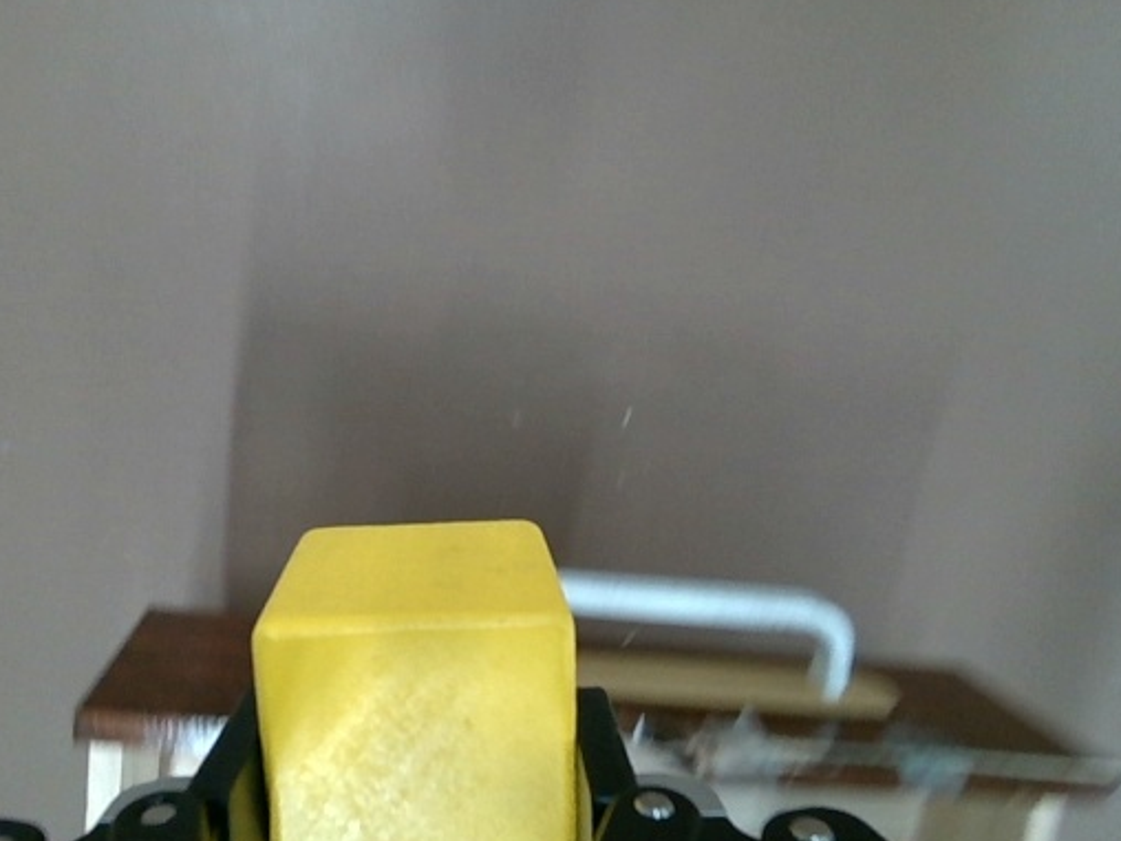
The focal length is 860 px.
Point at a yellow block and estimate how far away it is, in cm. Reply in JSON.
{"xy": [411, 645], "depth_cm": 13.3}
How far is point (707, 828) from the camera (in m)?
0.116
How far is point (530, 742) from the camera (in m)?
0.136
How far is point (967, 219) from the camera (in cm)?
41.4
